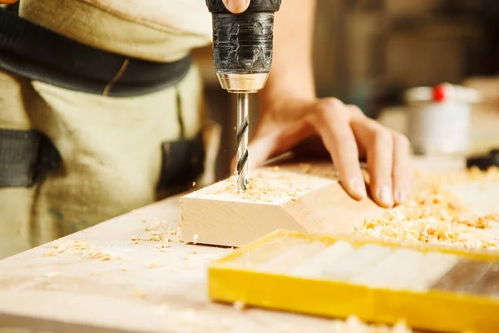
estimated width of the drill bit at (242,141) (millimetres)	8
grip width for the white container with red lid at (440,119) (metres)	0.10
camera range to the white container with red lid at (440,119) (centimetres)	135
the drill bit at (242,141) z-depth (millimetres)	769
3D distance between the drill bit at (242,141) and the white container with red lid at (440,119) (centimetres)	65
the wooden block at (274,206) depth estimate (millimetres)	730
